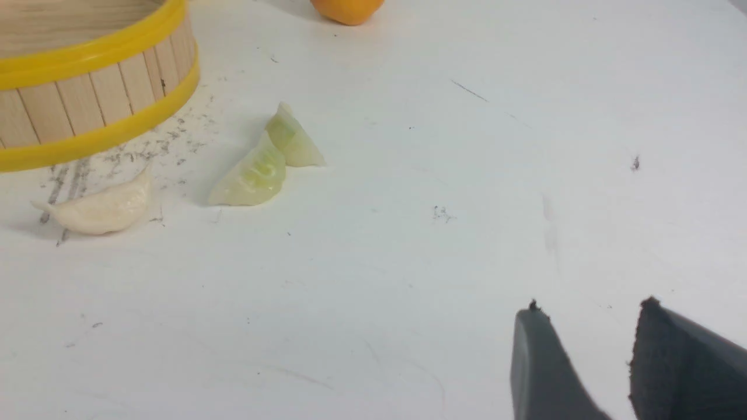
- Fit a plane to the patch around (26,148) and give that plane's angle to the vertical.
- 2 degrees.
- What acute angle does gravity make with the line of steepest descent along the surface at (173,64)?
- 0 degrees.
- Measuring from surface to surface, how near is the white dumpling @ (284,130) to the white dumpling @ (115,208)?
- 7.3 cm.
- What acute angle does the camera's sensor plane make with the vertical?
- 43 degrees.
